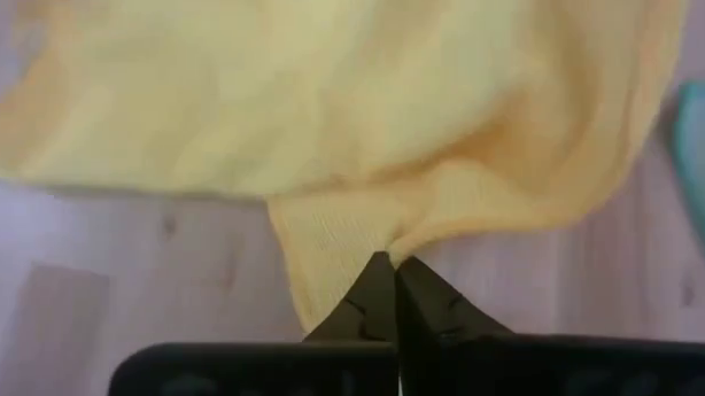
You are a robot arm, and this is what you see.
> Is the camera more than 2 inches away from the surface at (x=31, y=303)?
yes
> Is the camera more than 11 inches away from the surface at (x=177, y=149)?
no
> Is the camera more than 2.6 inches away from the surface at (x=478, y=52)?
yes
> Is the camera more than 10 inches away from the surface at (x=319, y=220)?
no
